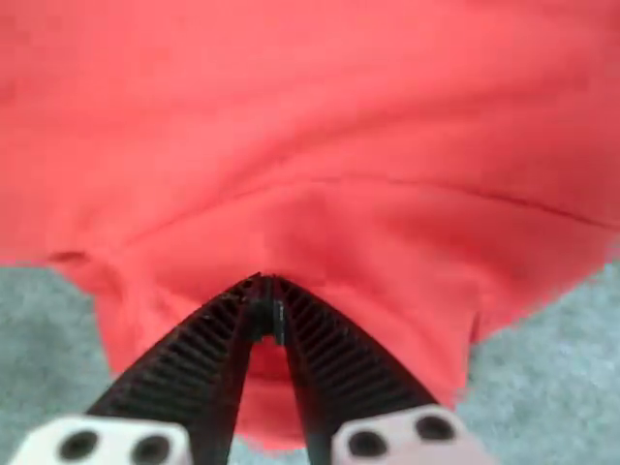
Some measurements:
<question>Does the camera see pixel [608, 266] from a shorter distance than pixel [165, 430]? (Y/N)</question>
<answer>N.</answer>
<question>How far away does pixel [354, 290] sit from the point where this was shot?</question>
<answer>About 0.141 m.</answer>
<question>Find the real distance, not the image one, between pixel [96, 418] and pixel [165, 430].</question>
<answer>About 0.014 m.</answer>
<question>Is pixel [96, 418] more distant from the camera than 0.1 m? (Y/N)</question>
<answer>N.</answer>
<question>camera to pixel [158, 143] distance pls</question>
<answer>About 0.135 m.</answer>
<question>Which is farther from the spot the photo was taken from, pixel [342, 406] or pixel [600, 370]?</question>
<answer>Pixel [600, 370].</answer>
<question>How far is pixel [342, 406] from pixel [158, 143]?</question>
<answer>About 0.094 m.</answer>
